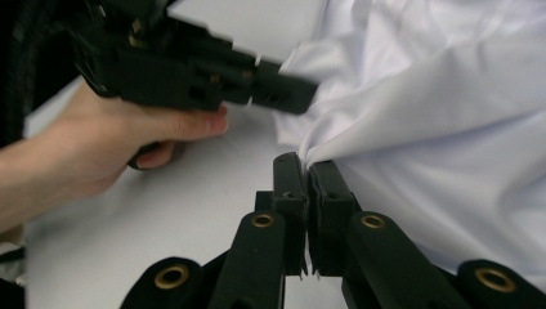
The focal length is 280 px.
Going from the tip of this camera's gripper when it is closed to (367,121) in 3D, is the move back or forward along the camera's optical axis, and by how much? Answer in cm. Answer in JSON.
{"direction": "forward", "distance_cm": 2.6}

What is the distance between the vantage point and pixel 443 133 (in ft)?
0.472

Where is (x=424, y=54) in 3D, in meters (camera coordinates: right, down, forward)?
(0.103, -0.067, 0.188)

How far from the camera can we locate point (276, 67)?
0.181 metres

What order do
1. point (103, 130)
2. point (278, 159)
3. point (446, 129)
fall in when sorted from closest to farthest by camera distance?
point (278, 159) < point (446, 129) < point (103, 130)

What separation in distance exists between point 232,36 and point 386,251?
0.306 meters

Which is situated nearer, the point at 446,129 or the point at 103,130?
the point at 446,129

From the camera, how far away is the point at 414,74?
0.150m

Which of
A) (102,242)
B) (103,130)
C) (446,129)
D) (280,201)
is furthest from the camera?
(102,242)

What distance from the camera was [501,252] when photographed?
4.25 inches

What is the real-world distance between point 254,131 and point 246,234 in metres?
0.162

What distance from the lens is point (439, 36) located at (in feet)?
0.644

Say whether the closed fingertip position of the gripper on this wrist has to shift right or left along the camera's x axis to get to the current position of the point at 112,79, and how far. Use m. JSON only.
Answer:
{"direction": "left", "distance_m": 0.089}

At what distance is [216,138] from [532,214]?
0.655 ft

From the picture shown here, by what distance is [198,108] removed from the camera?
16.5cm

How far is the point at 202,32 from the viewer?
0.189m

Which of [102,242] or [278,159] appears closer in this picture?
[278,159]

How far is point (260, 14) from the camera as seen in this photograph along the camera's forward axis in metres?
0.316

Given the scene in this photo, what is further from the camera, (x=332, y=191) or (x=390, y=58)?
(x=390, y=58)

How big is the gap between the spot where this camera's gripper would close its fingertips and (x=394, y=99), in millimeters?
70

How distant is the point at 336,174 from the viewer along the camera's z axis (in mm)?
90

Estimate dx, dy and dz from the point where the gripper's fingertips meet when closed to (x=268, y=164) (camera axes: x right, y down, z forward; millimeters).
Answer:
(-12, 1, 88)

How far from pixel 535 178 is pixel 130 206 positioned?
25.9cm

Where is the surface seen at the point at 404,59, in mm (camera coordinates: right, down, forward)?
(90, -64, 189)

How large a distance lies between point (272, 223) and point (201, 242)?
0.438ft

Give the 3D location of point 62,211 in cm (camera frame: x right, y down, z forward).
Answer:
(-19.9, 5.5, 26.3)

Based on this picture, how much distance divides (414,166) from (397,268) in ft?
0.364
